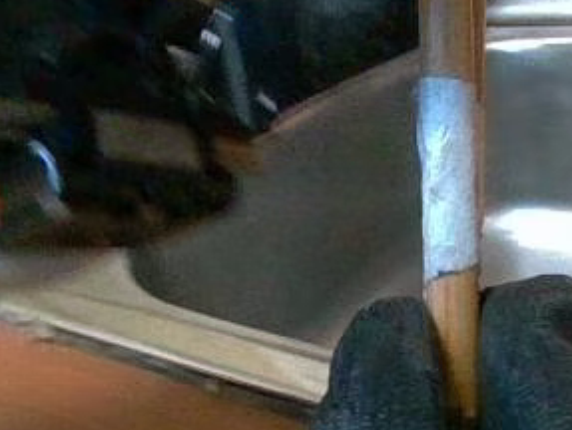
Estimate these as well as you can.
The surface at column 198, row 182 is at a depth of 14 cm.
In the real scene, the chopsticks at column 449, row 80 and the surface at column 272, row 36 are separated by 5 cm, point to point.
The surface at column 457, row 66 is at a depth of 9 cm.
Going straight from the surface at column 48, row 150 to the surface at column 531, row 120 covers 50 cm.
